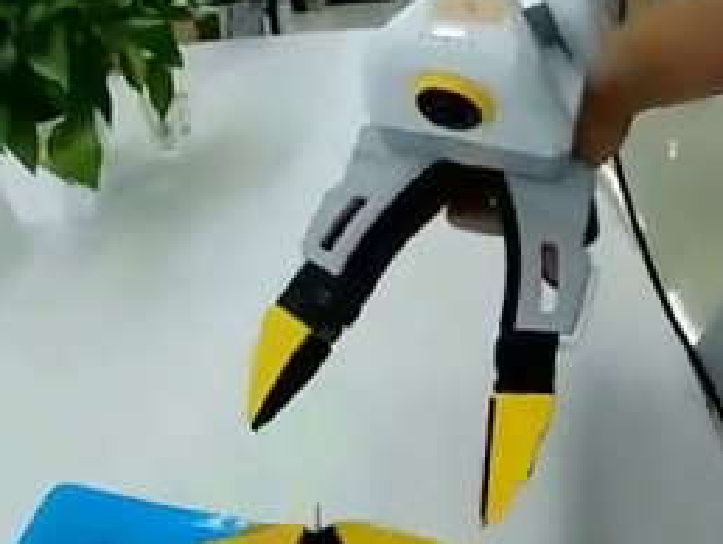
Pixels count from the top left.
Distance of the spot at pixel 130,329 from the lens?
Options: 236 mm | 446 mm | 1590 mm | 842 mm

446 mm

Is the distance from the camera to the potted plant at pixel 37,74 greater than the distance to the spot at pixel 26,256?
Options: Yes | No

No

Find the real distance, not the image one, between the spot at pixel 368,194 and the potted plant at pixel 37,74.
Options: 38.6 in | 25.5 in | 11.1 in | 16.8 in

16.8 in

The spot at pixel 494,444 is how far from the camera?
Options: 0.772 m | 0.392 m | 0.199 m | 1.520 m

0.199 m

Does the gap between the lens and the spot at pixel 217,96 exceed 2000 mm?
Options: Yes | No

No

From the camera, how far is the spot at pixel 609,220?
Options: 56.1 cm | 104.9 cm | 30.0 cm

56.1 cm

